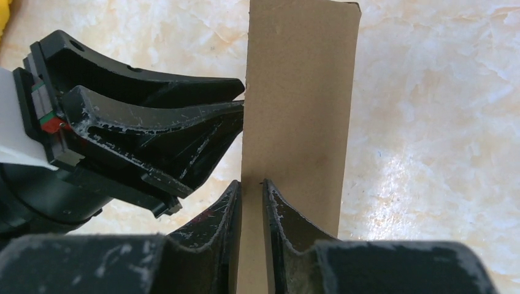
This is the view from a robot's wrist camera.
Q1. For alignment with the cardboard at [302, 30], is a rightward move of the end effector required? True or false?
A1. True

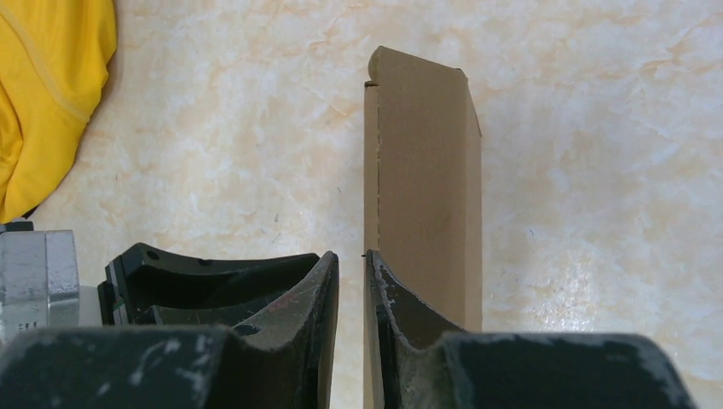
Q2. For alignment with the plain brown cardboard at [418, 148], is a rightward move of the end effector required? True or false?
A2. True

